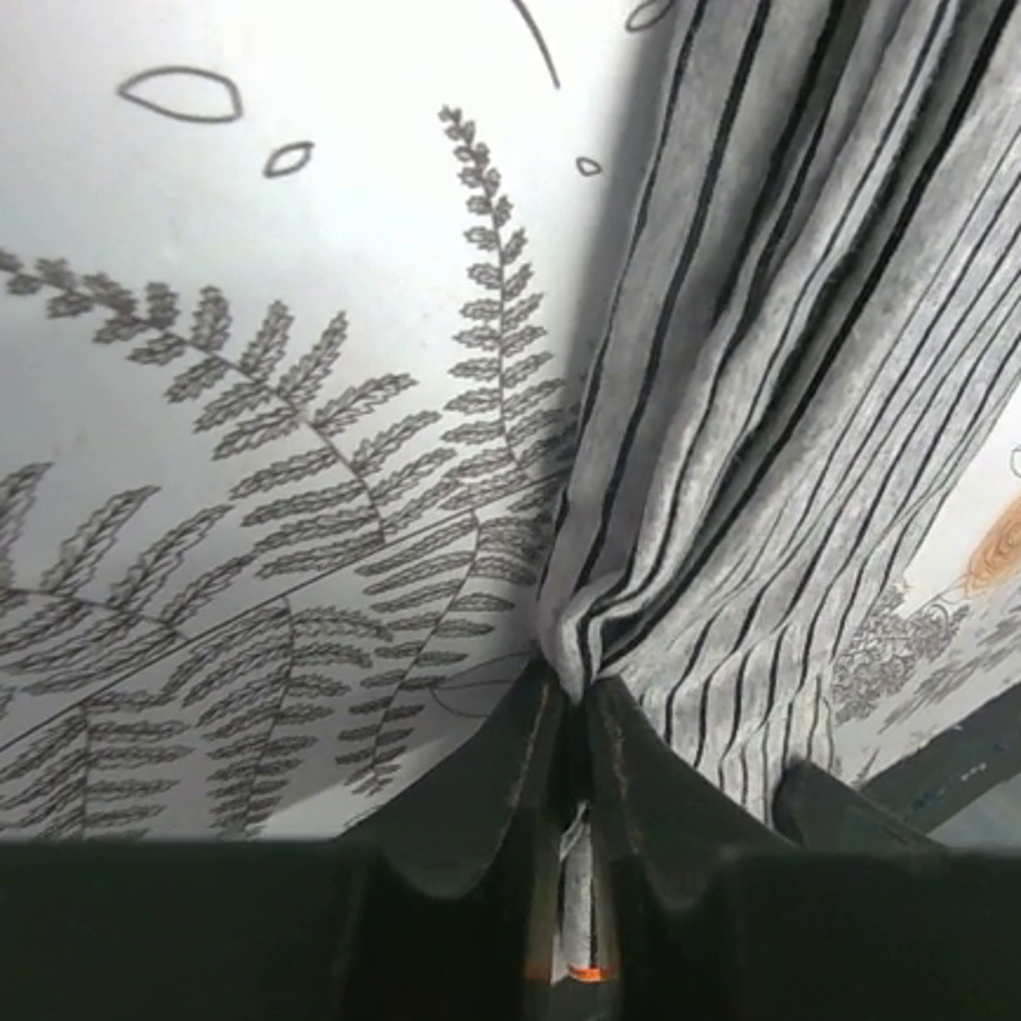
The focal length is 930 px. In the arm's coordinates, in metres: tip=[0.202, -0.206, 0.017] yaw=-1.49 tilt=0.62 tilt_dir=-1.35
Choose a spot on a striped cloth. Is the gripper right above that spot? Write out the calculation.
Striped cloth: at (885, 187)
Spot straight below the gripper: (558, 668)
Offset right in the picture ≈ 0.039 m
Offset up in the picture ≈ 0.075 m
Picture right, in the arm's axes = (cos(yaw), sin(yaw)) = (cos(-1.49), sin(-1.49)) = (0.081, -0.997)
Picture up, in the arm's axes = (-sin(yaw), cos(yaw)) = (0.997, 0.081)
Move = offset right · picture right + offset up · picture up = 0.039 · (0.081, -0.997) + 0.075 · (0.997, 0.081) = (0.078, -0.033) m
Goal = tip + move = (0.202, -0.206) + (0.078, -0.033) = (0.280, -0.239) m
Length of the move = √(0.078² + (-0.033)²) = 0.085 m
Lined up (within 0.02 m)? 0.085 ≥ 0.02, so no
